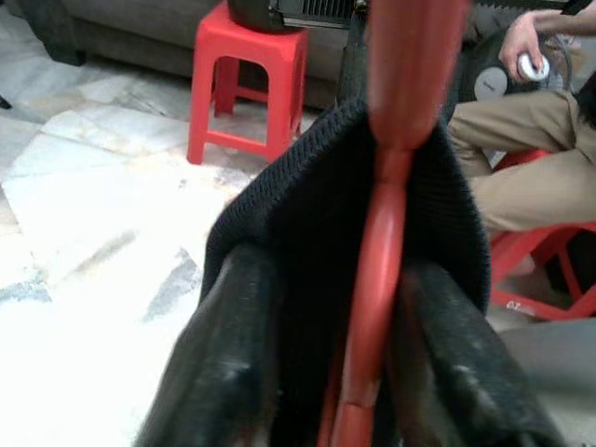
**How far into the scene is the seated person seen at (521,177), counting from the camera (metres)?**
0.742

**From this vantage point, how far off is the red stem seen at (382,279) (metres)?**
0.074

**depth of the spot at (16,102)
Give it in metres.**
1.201

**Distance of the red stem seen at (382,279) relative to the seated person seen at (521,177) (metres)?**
0.797

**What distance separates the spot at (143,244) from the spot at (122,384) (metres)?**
0.340

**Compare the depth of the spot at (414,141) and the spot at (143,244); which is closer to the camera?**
spot at (414,141)

